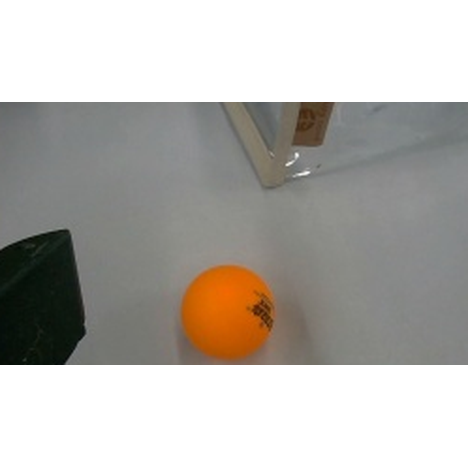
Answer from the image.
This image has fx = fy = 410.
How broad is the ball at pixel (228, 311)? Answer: 1.5 inches
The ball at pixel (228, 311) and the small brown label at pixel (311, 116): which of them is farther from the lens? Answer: the small brown label
